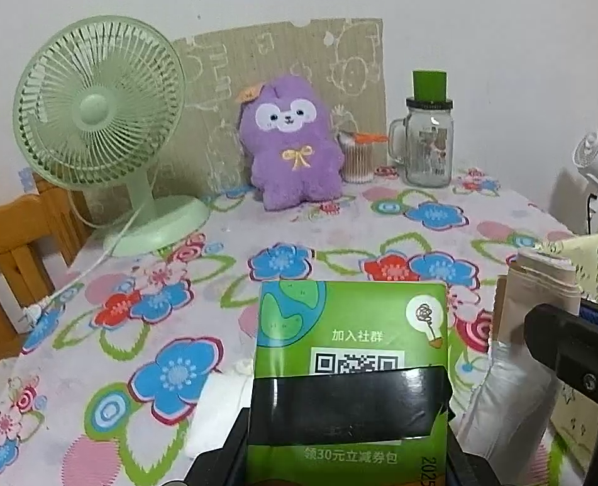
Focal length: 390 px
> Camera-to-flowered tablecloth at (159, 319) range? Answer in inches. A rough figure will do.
14
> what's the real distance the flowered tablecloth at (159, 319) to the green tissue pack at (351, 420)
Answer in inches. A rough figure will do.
13
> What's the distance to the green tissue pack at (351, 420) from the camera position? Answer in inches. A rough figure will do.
3
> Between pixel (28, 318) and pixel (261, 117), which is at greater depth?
pixel (261, 117)
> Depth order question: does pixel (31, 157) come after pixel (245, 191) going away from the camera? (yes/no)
no
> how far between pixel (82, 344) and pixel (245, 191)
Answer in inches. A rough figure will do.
15
